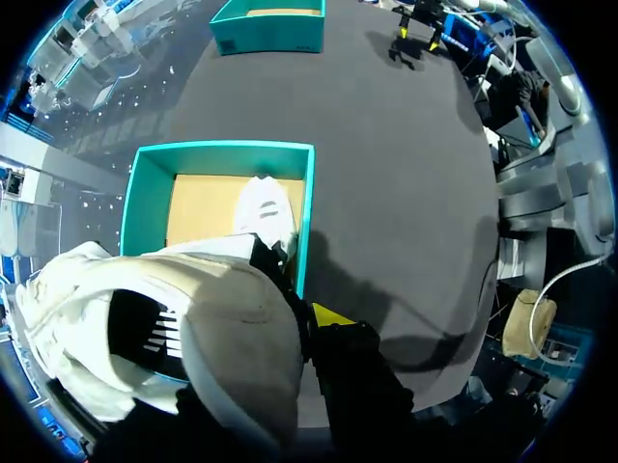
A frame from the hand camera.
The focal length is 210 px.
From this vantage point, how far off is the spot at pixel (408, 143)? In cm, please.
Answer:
41.2 cm
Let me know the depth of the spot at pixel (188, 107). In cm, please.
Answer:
39.5 cm
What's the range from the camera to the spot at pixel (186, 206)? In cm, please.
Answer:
37.8 cm
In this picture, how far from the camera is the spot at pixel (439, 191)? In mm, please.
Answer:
407 mm
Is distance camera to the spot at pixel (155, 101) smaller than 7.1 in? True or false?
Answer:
False
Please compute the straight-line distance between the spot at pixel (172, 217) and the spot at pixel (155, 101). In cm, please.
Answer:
38.4 cm
